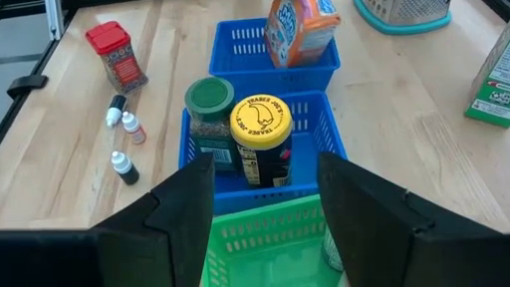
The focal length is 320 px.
If the orange packet at x=304, y=19 and the green lid at x=210, y=91 swapped places, which way would the orange packet at x=304, y=19 have to move across the image, right or left?
Left.
If this photo were flipped horizontally, left to right, would the green lid at x=210, y=91 be on the left or right side of the orange packet at x=304, y=19?
Right.
If the items were listed from top to bottom as they appear in the image, would the orange packet at x=304, y=19 come after the yellow lid at x=259, y=117?
No.
Counting pixel rows from the top of the image, which of the green lid at x=210, y=91 or the orange packet at x=304, y=19 has the higher row index?
The green lid.
